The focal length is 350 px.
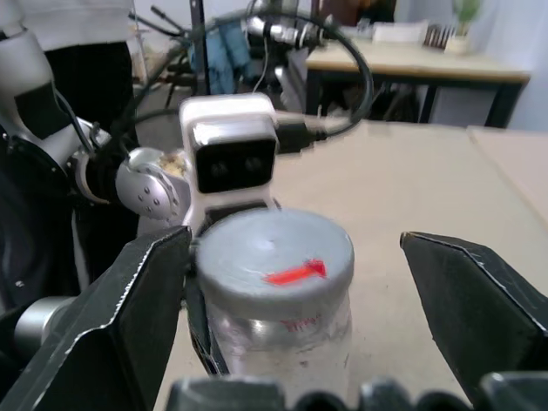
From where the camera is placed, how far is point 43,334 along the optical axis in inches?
13.15

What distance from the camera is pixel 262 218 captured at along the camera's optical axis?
0.122 m

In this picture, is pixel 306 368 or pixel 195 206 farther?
pixel 195 206

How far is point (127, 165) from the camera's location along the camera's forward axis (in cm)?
29.6

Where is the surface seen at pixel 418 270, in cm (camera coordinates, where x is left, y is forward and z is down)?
(-3.9, 9.3, 1.8)

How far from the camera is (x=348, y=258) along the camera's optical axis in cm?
10.3

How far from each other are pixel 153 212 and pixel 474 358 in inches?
10.65

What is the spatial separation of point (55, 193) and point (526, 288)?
1.210 feet

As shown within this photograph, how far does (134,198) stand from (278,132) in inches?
6.88

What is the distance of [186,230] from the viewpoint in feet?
0.336

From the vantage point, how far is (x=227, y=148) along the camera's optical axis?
0.533 ft

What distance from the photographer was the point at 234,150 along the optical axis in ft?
0.538

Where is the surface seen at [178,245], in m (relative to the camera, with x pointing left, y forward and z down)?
(0.025, 0.090, 0.010)

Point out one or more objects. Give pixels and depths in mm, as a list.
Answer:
- lid [272,252]: 105 mm

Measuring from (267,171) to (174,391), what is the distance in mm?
140

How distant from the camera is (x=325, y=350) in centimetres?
10.6

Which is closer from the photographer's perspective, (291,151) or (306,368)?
(306,368)
